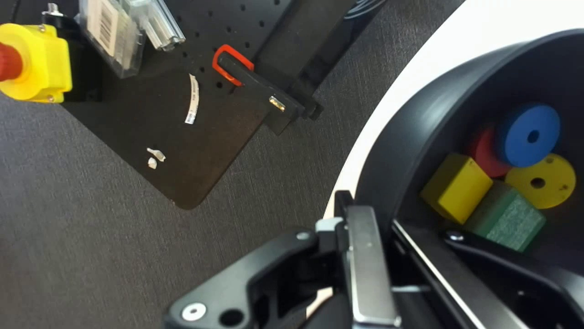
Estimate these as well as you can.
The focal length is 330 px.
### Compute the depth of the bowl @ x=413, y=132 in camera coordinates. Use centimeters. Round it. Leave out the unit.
13

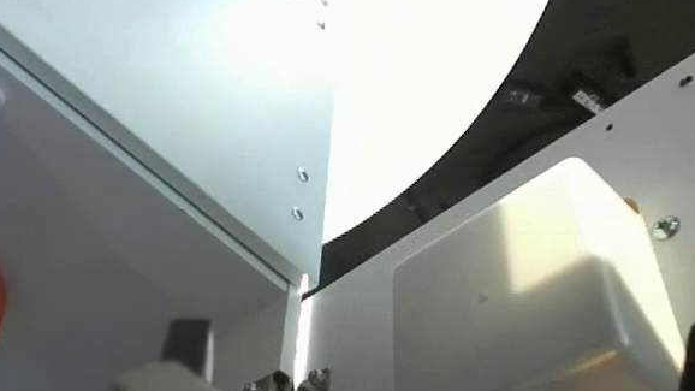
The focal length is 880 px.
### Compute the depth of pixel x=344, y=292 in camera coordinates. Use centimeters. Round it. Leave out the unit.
41

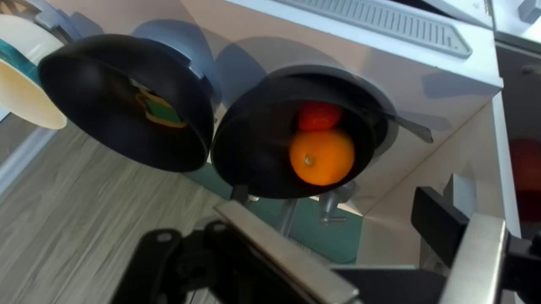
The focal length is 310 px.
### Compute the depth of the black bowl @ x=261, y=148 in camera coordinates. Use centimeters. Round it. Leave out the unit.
38

